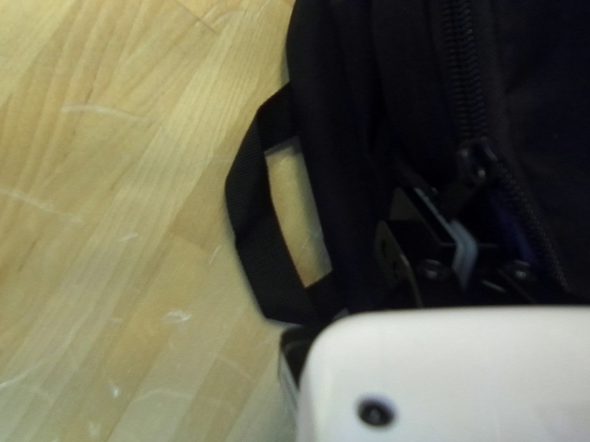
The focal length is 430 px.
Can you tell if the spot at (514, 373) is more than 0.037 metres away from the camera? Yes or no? yes
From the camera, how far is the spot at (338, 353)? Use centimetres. 8.4
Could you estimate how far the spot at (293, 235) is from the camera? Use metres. 0.235
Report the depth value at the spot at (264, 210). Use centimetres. 21.8
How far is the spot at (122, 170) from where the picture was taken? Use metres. 0.190
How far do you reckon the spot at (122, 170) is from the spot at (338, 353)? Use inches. 5.7
